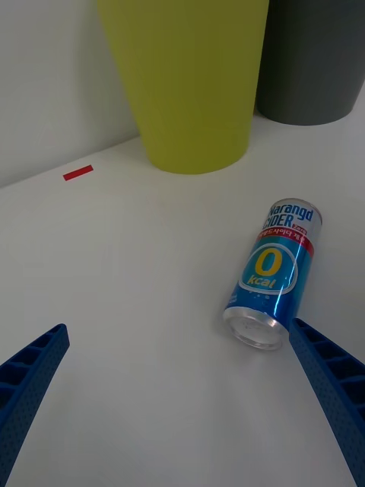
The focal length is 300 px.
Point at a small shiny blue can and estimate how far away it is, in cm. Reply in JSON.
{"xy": [272, 276], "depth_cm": 22.8}
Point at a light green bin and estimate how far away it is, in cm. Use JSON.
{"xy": [187, 80], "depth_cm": 31.9}
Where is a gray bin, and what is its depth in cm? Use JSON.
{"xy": [315, 57], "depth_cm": 40.1}
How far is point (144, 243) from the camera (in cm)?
34.1
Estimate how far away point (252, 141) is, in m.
0.46
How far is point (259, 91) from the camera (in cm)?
49.6
